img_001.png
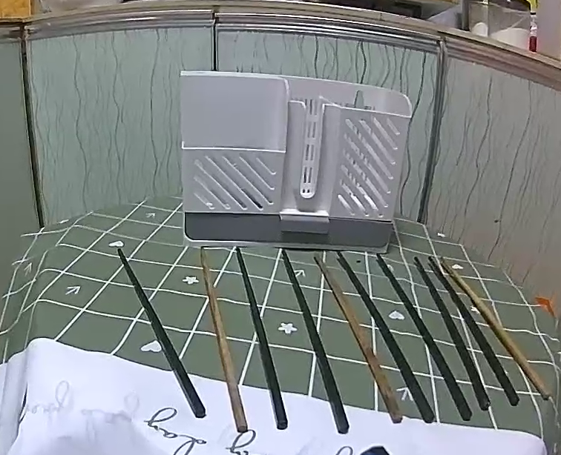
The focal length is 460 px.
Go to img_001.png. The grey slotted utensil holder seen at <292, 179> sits 19.0 in from the camera.
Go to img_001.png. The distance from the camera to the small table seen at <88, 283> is 15.4 in.
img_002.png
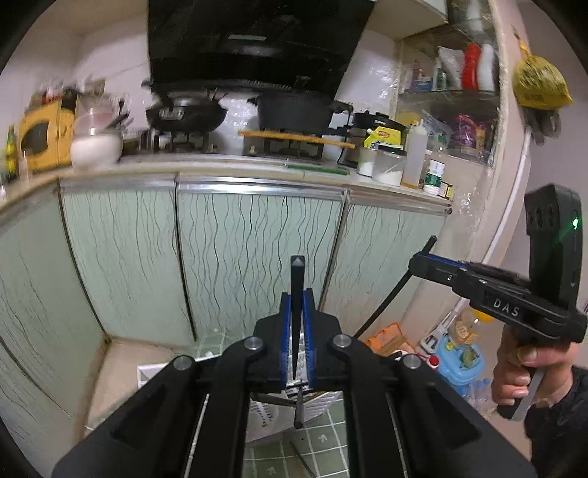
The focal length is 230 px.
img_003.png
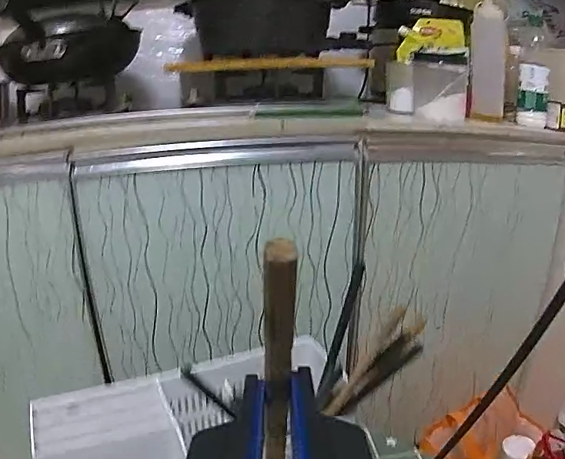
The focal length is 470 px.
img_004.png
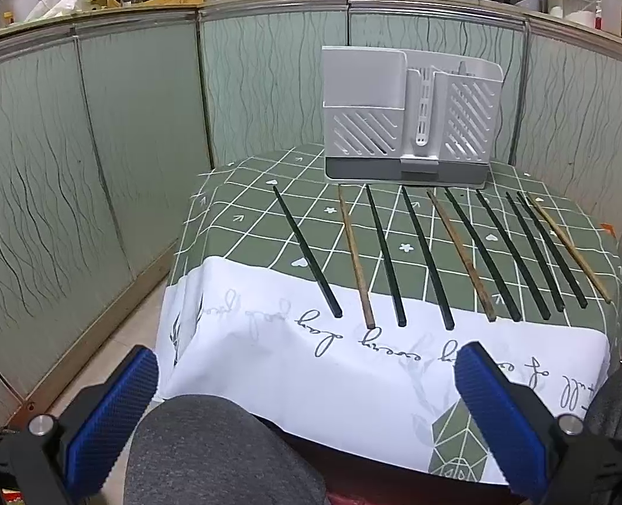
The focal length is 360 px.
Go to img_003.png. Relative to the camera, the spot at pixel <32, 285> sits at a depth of 27.9 in.
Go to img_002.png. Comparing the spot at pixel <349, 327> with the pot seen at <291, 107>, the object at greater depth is the spot at pixel <349, 327>.
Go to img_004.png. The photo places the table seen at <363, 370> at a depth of 9.6 in.
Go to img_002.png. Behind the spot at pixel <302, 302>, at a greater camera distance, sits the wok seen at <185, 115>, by 17.9 in.
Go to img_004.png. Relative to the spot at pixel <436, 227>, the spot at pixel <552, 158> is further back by 14.5 in.
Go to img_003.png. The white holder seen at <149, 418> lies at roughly 11.8 in from the camera.
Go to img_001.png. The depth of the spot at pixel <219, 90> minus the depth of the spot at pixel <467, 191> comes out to -18.1 in.
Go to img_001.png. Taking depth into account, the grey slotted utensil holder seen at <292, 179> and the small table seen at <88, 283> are 9.2 in apart.
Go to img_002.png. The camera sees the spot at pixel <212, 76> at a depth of 29.7 in.
